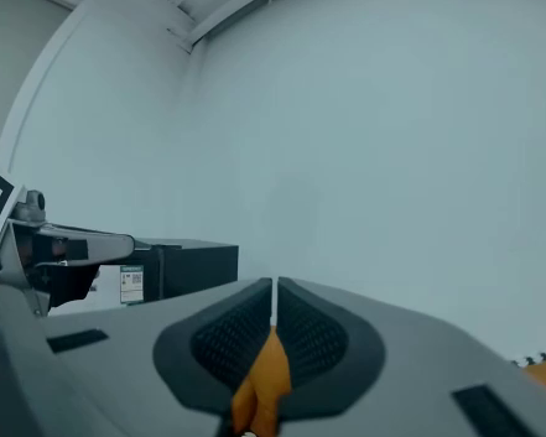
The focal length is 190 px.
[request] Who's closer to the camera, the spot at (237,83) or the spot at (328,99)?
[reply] spot at (328,99)
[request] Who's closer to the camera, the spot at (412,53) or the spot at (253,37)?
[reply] spot at (412,53)
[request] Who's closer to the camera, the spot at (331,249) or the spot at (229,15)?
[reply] spot at (331,249)
